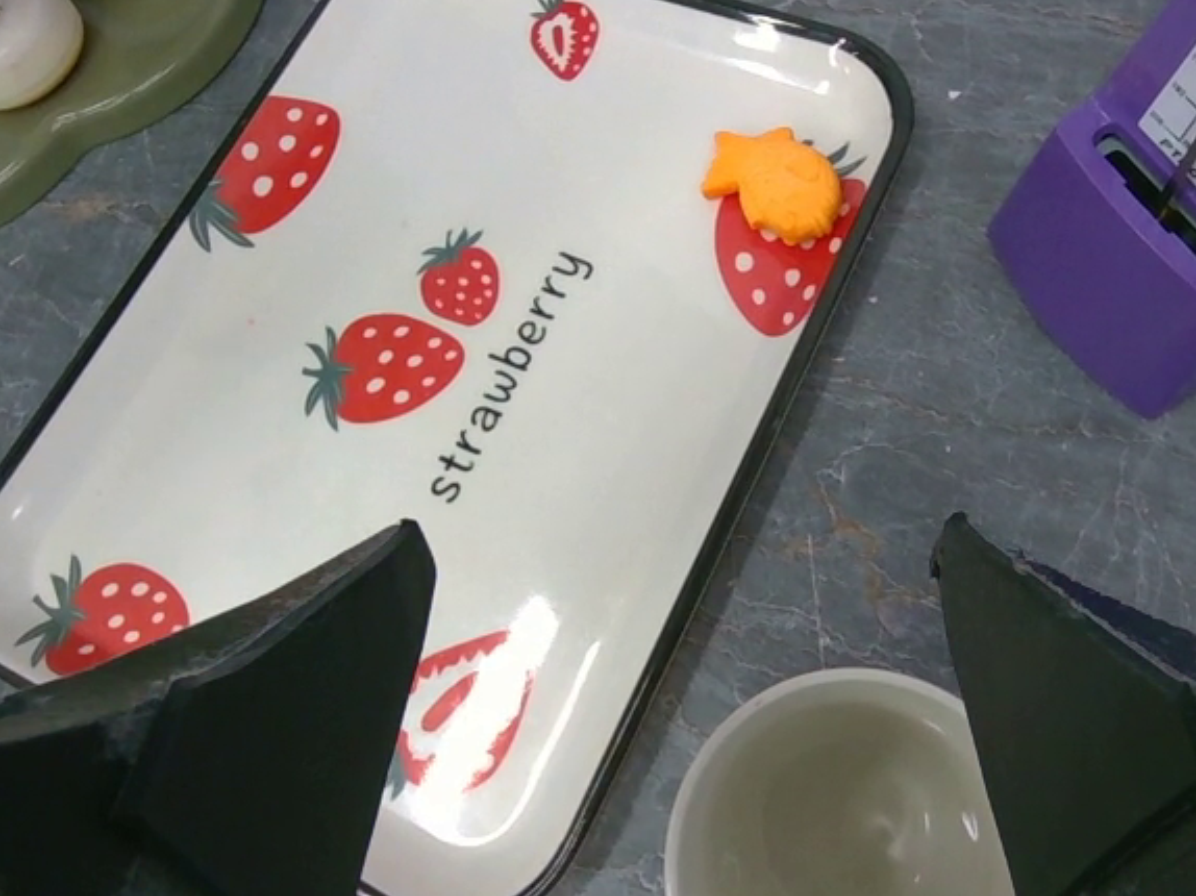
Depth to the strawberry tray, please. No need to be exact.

Somewhere near 35 cm.

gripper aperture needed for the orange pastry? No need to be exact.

Somewhere near 3 cm.

